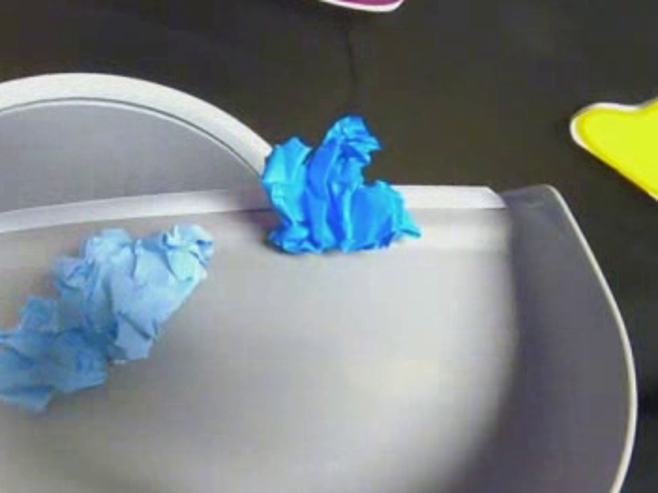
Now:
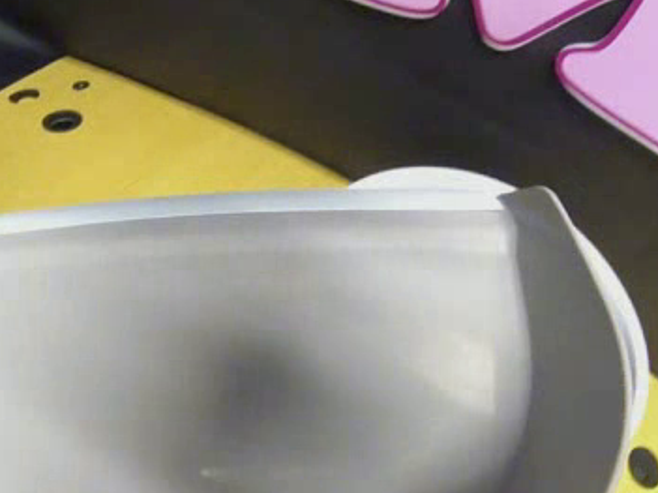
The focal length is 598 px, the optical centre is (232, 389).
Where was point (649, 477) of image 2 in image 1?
hidden
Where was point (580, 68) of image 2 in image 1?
out of view
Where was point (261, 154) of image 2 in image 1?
out of view
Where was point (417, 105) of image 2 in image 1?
[46, 20]
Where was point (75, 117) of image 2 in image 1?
out of view
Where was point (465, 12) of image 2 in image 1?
out of view
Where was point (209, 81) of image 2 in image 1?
out of view
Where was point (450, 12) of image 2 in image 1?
out of view
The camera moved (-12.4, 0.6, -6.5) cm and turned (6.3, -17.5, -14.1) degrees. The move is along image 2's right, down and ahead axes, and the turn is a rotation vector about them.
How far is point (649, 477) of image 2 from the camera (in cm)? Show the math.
Match in image 1: hidden, so can't triangulate
Depth ≈ 52.7 cm
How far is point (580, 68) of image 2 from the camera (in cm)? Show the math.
Match in image 1: out of view, so can't triangulate
Depth ≈ 32.5 cm
